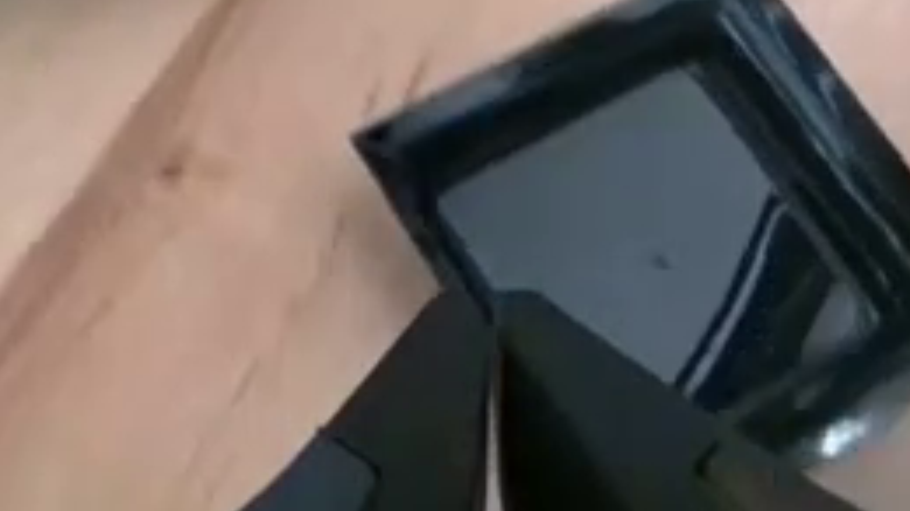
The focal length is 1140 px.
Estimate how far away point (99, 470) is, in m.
0.140
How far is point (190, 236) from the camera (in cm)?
15.3
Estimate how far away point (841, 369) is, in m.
0.147
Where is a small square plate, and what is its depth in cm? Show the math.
Pixel: (656, 176)
Edges: (540, 42), (845, 448)
Size in the image = √((845 − 540)² + (448 − 42)²) = 508 px
Actual size ≈ 6.5 cm
Distance = focal length × actual size / size in the image = 1140 × 6.5 / 508 = 14.6 cm
